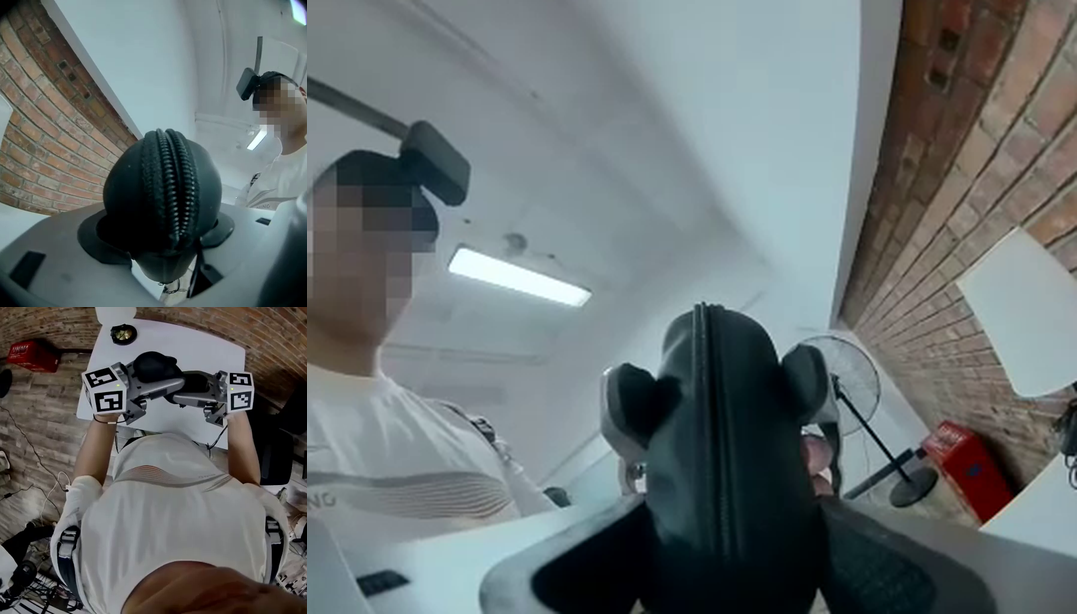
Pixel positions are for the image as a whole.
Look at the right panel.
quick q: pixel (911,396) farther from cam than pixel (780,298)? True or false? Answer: False
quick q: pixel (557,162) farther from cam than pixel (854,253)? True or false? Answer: True
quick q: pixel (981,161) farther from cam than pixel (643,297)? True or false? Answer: False
